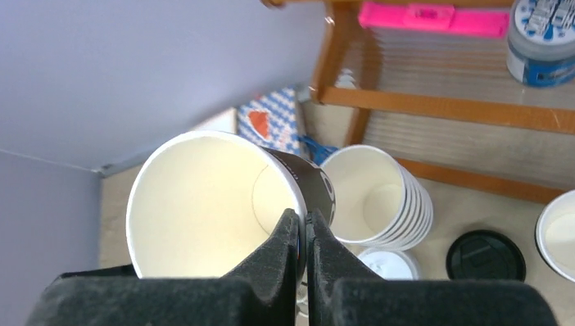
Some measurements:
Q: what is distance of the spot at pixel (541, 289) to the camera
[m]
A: Roughly 0.398 meters.
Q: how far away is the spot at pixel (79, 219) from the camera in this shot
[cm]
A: Roughly 86.3 centimeters.
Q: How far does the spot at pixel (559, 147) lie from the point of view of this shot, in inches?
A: Roughly 16.6 inches.
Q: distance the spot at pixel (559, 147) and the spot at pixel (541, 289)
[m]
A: Roughly 0.176 meters.
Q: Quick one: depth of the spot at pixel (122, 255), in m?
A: Roughly 0.791 meters.
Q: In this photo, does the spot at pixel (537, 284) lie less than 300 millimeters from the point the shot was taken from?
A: No.
